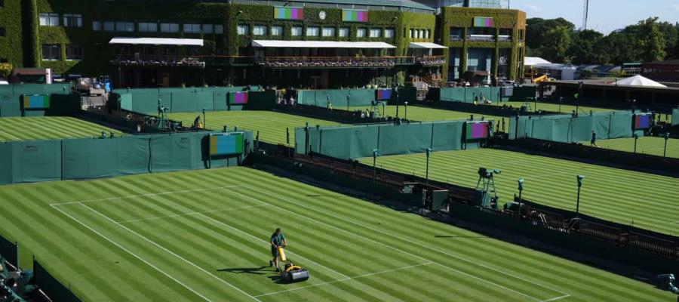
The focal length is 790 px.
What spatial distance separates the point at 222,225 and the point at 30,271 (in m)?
10.4

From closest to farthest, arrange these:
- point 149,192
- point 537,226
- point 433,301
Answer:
point 433,301 < point 537,226 < point 149,192

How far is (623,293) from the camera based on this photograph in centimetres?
2539

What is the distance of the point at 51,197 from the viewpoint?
37.8 meters

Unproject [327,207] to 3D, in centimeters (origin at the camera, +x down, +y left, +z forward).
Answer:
(262, 55, 3662)

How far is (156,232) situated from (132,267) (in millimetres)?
4793

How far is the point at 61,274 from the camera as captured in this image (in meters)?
25.9

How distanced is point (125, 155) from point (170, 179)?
2.94 m

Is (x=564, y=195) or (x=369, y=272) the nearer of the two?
(x=369, y=272)

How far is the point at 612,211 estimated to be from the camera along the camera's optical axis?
125 feet

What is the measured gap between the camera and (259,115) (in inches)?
3071

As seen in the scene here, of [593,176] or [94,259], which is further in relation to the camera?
[593,176]

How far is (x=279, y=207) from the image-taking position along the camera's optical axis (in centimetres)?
3662

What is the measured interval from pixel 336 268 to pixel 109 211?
13.0m

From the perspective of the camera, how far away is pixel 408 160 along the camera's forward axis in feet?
174

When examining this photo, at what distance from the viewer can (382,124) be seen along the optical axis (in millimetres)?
54312

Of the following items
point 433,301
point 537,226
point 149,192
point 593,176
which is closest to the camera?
point 433,301

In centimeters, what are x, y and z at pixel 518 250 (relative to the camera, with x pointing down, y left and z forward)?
(382, -690, 3023)

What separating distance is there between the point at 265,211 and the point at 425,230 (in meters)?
7.49

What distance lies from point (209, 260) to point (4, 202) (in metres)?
13.6

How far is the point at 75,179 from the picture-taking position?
138 ft

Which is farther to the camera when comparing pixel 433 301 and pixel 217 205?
pixel 217 205

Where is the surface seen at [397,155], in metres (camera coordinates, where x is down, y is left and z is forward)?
(0.29, -4.04, 54.97)
